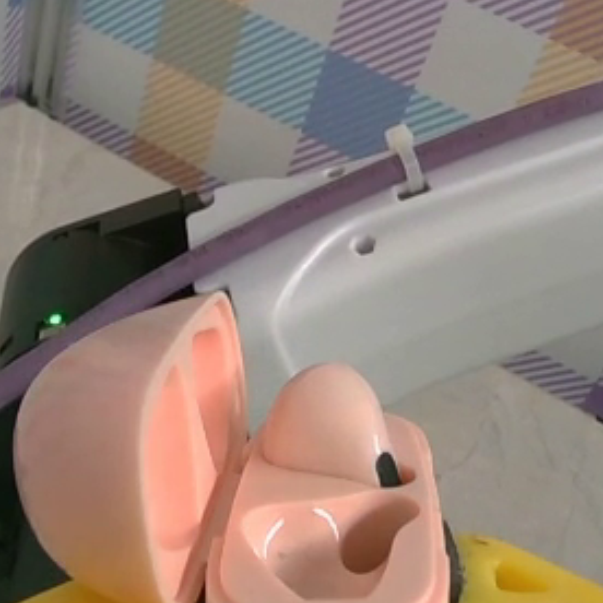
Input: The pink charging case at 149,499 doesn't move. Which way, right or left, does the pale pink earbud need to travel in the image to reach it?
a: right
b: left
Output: b
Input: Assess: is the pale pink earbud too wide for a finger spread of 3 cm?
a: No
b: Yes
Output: a
